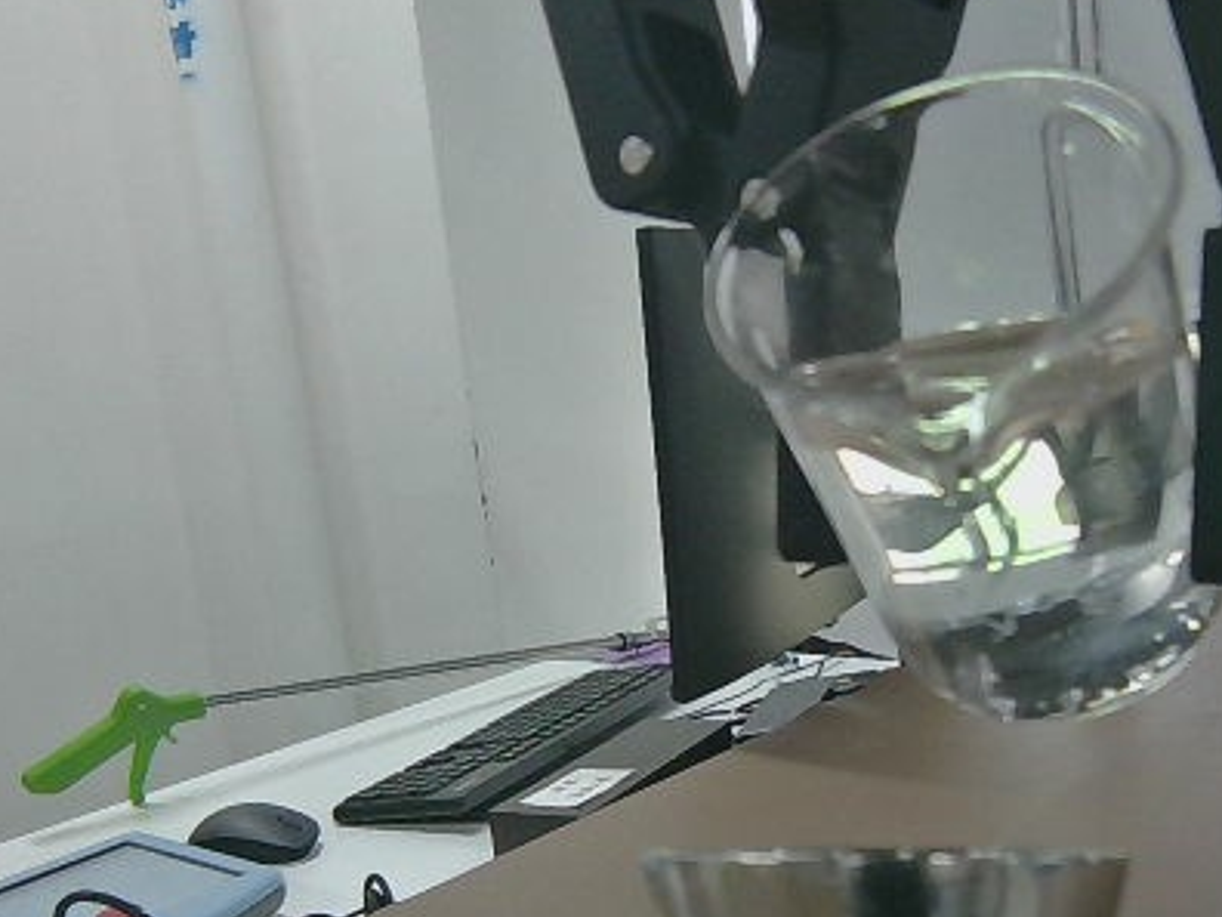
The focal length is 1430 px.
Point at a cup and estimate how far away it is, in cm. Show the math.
Pixel: (945, 301)
Edges: (775, 417), (1193, 379)
Size in pixels = sqrt((1193 - 775)^2 + (417 - 379)^2) = 420 px
Real size: about 6.4 cm
Depth = focal length * real size / size in pixels = 1430 * 6.4 / 420 = 21.8 cm
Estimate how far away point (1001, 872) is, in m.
0.114
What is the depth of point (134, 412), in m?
2.682
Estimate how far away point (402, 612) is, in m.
2.609
